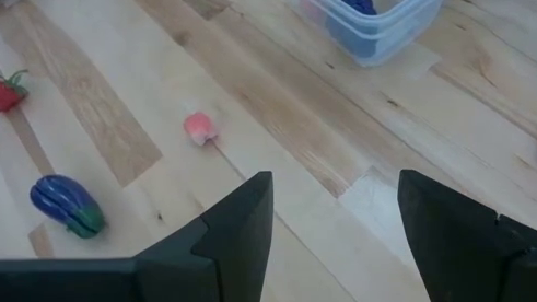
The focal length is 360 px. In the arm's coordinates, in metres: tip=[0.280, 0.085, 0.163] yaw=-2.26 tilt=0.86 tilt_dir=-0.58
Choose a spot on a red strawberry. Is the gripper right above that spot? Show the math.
Red strawberry: at (7, 93)
Spot straight below the gripper: (346, 260)
Error right in the picture ≈ -0.354 m
Error up in the picture ≈ 0.170 m
Picture right, in the arm's axes = (cos(yaw), sin(yaw)) = (cos(-2.26), sin(-2.26)) = (-0.636, -0.772)
Picture up, in the arm's axes = (-sin(yaw), cos(yaw)) = (0.772, -0.636)
Move = error right · picture right + error up · picture up = -0.354 · (-0.636, -0.772) + 0.170 · (0.772, -0.636) = (0.356, 0.165) m
Target = tip + move = (0.280, 0.085) + (0.356, 0.165) = (0.636, 0.250) m
Distance to move = √(0.356² + 0.165²) = 0.392 m
Lined up (within 0.02 m)? 0.392 ≥ 0.02, so no
